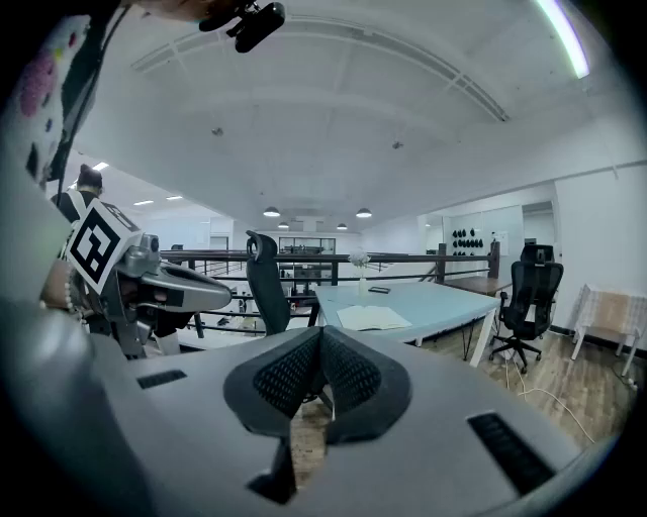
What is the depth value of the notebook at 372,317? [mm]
638 mm
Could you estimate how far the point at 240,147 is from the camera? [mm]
2467 mm
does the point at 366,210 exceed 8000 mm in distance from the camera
no
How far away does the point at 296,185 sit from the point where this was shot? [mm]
4264 mm
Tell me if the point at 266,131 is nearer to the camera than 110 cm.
no
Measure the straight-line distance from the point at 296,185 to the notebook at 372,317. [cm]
444 cm
